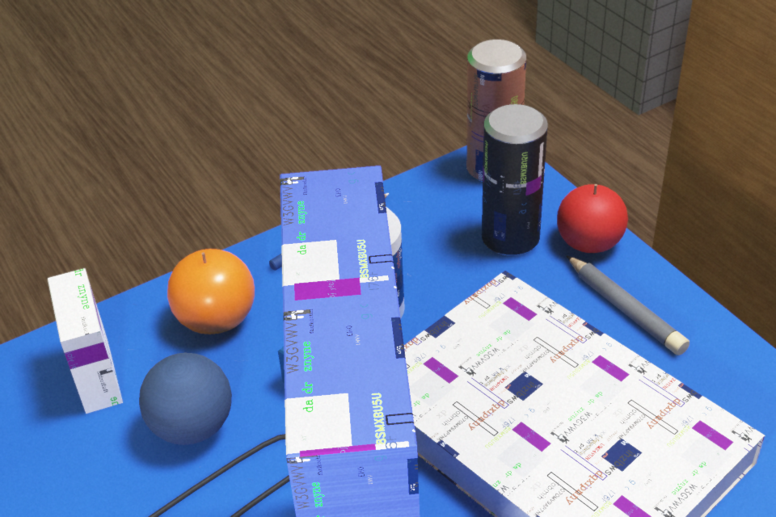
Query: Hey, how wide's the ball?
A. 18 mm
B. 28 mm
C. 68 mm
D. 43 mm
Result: C. 68 mm
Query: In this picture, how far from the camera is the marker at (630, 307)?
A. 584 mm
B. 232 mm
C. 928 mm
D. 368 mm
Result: C. 928 mm
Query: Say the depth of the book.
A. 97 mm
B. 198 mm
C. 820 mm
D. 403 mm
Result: C. 820 mm
